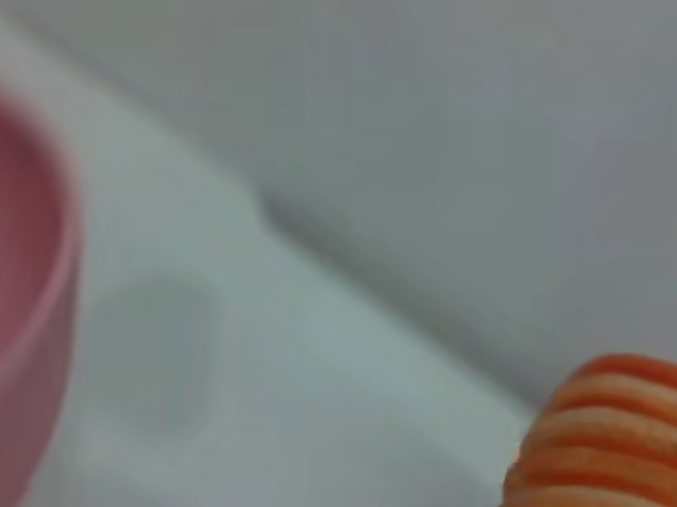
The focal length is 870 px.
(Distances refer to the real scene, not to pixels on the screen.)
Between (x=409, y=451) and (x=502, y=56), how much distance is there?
190 millimetres

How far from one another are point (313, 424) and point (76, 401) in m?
0.100

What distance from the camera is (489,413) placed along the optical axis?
16.35 inches

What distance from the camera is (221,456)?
0.360 meters

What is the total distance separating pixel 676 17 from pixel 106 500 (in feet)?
0.961

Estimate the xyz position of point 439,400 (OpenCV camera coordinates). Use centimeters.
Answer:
(4.9, 7.1, 41.6)

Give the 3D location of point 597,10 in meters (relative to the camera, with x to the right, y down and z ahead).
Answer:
(0.111, -0.104, 0.372)

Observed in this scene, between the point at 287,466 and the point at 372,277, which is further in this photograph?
the point at 372,277

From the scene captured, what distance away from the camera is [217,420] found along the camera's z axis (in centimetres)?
37.6

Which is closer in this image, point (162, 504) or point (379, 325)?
point (162, 504)

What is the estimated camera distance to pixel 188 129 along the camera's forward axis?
0.590m

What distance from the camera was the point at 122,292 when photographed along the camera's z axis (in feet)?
1.453

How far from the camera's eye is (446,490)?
0.367 meters

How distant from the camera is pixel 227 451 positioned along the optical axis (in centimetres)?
36.2

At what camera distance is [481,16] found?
1.352 feet

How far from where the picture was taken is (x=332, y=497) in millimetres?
352

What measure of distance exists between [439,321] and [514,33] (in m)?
0.159

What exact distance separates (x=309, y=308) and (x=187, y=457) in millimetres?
129

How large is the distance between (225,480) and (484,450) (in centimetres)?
11.9

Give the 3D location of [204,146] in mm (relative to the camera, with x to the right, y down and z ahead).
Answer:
(-88, -70, 582)
